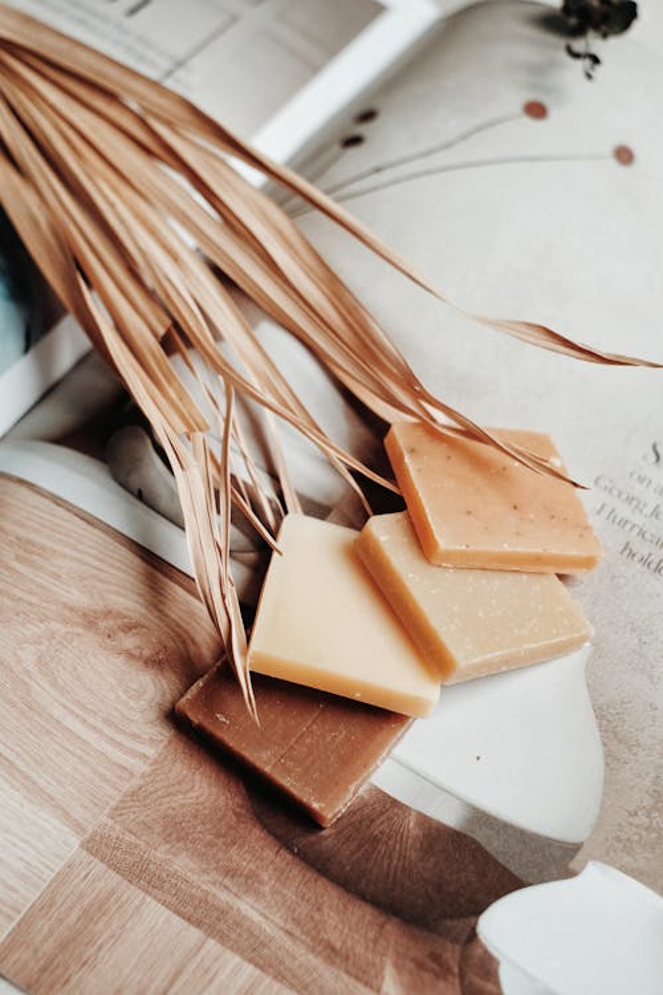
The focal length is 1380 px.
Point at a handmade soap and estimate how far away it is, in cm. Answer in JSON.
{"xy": [470, 605], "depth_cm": 40.7}
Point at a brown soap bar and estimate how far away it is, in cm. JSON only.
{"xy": [295, 738], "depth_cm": 39.2}
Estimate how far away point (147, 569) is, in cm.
42.7
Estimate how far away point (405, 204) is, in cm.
50.7
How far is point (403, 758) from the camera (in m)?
0.40
